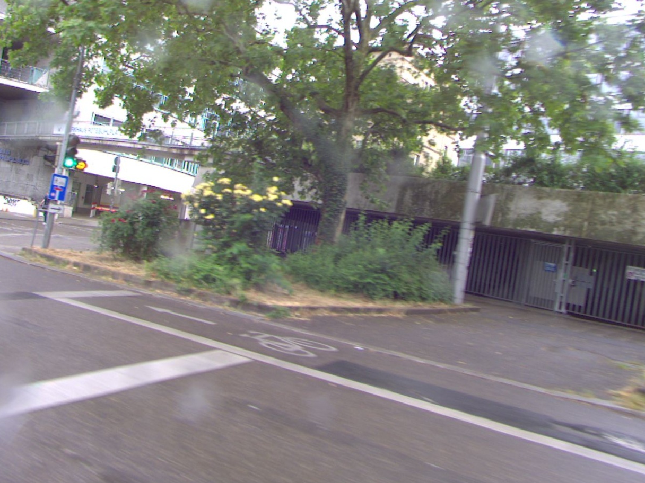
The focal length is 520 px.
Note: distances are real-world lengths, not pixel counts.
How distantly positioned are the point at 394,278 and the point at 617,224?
28.9 ft

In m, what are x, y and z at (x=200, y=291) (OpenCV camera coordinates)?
(-2.32, 0.91, 9.89)

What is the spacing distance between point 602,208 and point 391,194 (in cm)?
781

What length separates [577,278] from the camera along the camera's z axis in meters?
18.3

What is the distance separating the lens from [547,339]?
11555 mm

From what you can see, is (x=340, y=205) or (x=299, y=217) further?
(x=299, y=217)

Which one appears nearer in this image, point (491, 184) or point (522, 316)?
point (522, 316)

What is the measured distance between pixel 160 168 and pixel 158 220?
32634 mm

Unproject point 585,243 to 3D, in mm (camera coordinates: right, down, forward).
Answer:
(9482, 72, 19203)

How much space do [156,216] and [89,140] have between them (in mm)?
19984

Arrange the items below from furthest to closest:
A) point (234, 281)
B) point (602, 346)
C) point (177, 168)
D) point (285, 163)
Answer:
point (177, 168) > point (285, 163) > point (602, 346) > point (234, 281)

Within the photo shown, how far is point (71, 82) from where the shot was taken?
1464 cm

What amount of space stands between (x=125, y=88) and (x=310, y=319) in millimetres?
13133

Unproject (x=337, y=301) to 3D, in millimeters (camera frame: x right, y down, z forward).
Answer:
(330, 1244, 11444)

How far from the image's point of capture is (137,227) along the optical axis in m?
12.7

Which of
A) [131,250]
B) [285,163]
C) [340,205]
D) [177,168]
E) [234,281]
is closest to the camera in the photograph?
[234,281]

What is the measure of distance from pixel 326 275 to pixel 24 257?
287 inches

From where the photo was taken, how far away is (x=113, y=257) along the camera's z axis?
14061 millimetres

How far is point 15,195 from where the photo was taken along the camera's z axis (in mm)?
37245

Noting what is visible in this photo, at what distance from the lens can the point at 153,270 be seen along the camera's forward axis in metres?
10.8

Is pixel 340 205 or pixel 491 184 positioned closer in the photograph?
pixel 340 205

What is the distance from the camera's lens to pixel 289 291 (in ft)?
34.9

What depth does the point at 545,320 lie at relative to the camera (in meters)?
15.3
